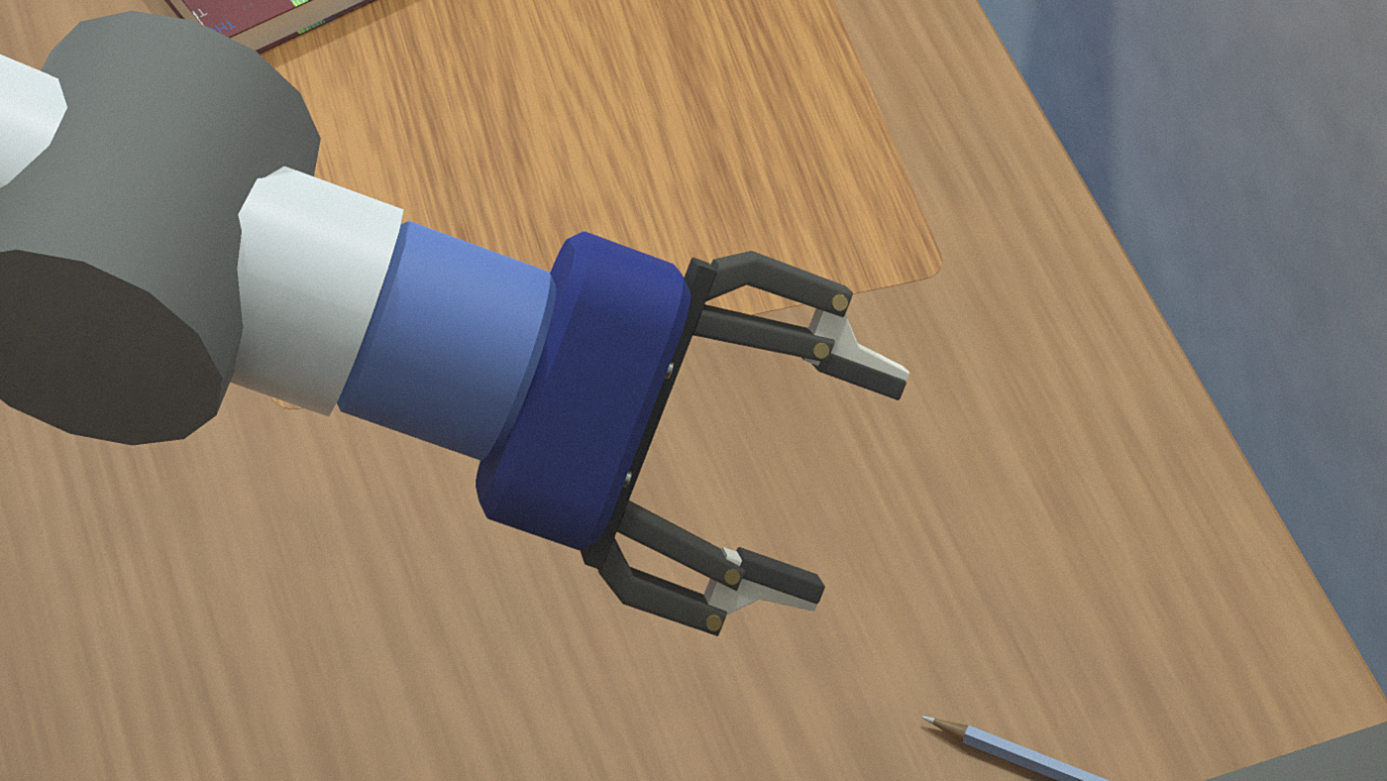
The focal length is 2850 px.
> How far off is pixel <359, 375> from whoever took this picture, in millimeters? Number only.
800
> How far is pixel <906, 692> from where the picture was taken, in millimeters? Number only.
990
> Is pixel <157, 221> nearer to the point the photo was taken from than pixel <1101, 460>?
Yep
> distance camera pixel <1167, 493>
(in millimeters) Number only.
1042
